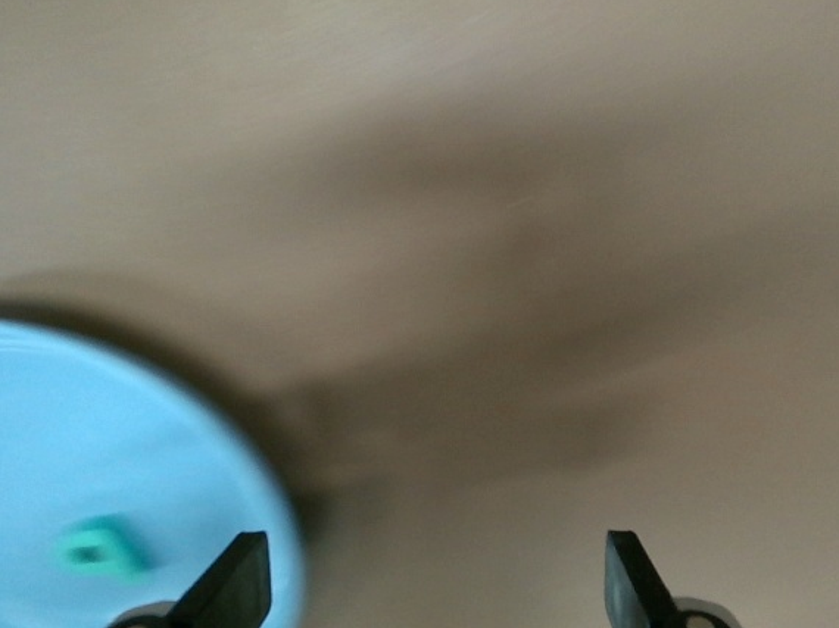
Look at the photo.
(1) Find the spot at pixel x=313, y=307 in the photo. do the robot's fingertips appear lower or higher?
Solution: lower
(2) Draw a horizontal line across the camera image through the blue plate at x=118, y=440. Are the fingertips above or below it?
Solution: below
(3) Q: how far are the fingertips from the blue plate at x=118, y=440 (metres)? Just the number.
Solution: 0.133
